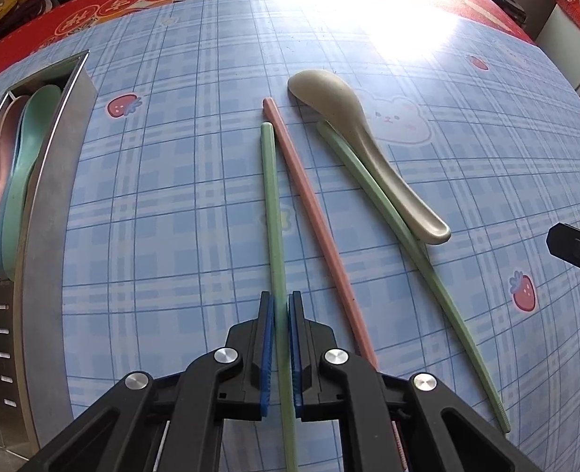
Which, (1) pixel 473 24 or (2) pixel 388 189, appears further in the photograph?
(1) pixel 473 24

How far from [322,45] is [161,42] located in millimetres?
145

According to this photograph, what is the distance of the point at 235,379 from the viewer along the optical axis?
7.4 cm

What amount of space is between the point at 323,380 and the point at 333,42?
250mm

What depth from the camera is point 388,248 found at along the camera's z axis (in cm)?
14.5

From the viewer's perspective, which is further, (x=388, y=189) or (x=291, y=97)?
(x=291, y=97)

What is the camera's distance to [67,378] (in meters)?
0.106

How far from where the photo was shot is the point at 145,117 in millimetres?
167

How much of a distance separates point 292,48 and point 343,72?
4.9 centimetres

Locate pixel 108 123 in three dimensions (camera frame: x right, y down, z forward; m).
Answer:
(-0.128, -0.079, 0.164)

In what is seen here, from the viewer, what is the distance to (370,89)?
7.40 inches

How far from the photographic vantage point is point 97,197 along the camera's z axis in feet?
0.473

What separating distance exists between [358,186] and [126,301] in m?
0.138

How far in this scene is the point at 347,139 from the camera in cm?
15.9

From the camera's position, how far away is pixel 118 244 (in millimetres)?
135

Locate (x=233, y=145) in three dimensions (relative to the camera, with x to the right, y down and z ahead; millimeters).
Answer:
(-33, -53, 161)

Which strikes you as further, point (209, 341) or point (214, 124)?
point (214, 124)
